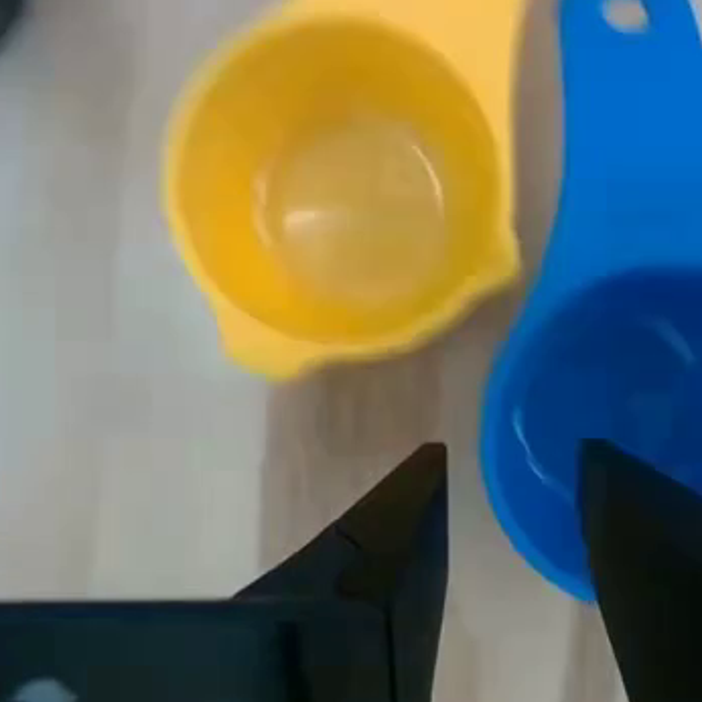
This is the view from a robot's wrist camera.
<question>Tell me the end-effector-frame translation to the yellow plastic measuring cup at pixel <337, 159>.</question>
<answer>left by 38 mm; up by 45 mm; forward by 75 mm</answer>
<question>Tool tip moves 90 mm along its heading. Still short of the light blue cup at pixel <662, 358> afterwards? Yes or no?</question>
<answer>no</answer>
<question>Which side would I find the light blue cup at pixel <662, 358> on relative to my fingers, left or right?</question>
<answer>right</answer>
